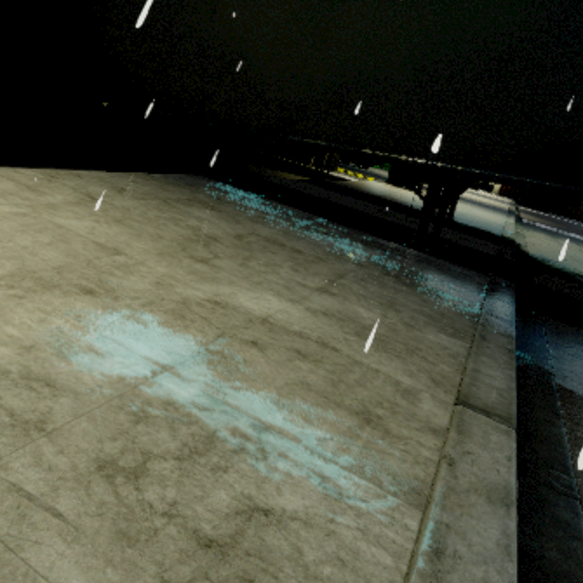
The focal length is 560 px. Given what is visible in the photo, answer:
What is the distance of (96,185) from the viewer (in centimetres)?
633

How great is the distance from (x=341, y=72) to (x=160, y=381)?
7491 millimetres

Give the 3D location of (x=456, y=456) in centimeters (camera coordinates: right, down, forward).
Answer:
(75, 76, 290)

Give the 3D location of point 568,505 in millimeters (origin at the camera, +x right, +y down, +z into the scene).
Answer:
(1396, 1093, 3336)

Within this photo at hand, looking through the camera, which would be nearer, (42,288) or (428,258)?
(42,288)

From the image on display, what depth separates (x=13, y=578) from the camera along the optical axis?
1418 millimetres

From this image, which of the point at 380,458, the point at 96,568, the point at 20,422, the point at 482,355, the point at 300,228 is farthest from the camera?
the point at 300,228

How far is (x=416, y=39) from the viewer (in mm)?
8402

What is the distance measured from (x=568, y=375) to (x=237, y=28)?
716cm

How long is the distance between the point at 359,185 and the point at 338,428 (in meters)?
17.0

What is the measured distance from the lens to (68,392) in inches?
88.8

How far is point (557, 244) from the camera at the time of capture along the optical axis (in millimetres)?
22378

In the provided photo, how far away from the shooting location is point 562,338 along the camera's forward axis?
7.49 meters

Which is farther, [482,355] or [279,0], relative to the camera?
[279,0]

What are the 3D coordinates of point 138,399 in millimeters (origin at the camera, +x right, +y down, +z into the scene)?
(-677, 466, 2402)

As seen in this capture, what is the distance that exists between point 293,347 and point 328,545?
165cm

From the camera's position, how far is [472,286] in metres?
7.47

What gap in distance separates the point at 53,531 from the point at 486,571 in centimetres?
148

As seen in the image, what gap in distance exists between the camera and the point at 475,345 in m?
4.85

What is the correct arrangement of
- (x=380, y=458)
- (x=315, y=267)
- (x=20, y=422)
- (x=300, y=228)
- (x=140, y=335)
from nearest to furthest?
1. (x=20, y=422)
2. (x=380, y=458)
3. (x=140, y=335)
4. (x=315, y=267)
5. (x=300, y=228)

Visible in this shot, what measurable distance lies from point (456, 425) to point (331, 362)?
0.75 meters

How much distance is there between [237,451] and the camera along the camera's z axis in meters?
2.32

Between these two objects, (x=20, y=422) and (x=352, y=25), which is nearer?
(x=20, y=422)
